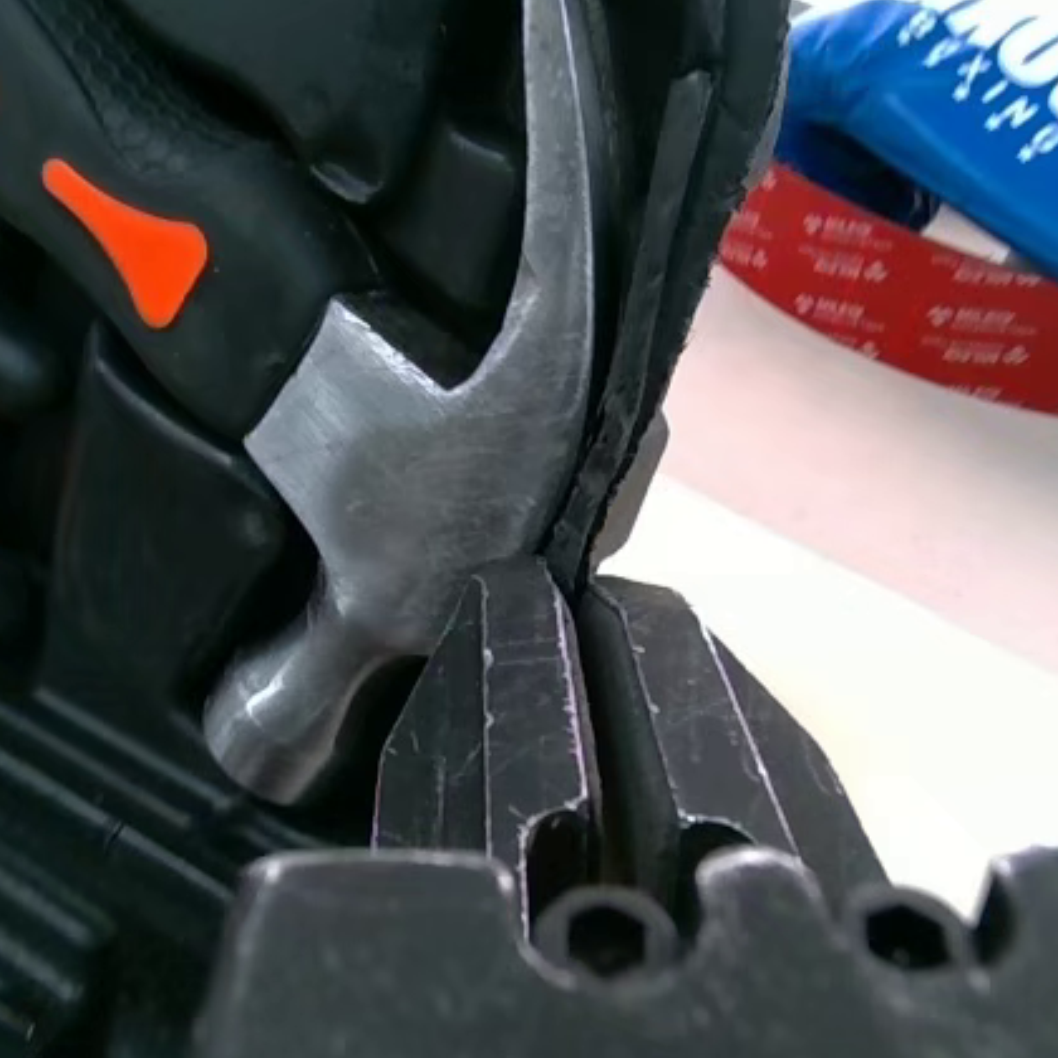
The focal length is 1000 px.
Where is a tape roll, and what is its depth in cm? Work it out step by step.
Location: (996, 333)
Opposite edges: (929, 379), (979, 256)
Span in the image = √((979 − 929)² + (379 − 256)²) = 133 px
True span ≈ 4.2 cm
Distance = focal length × true span / span in the image = 1000 × 4.2 / 133 = 31.6 cm
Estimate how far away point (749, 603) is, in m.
0.242
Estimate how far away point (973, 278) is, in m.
0.317
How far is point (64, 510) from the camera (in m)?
0.134
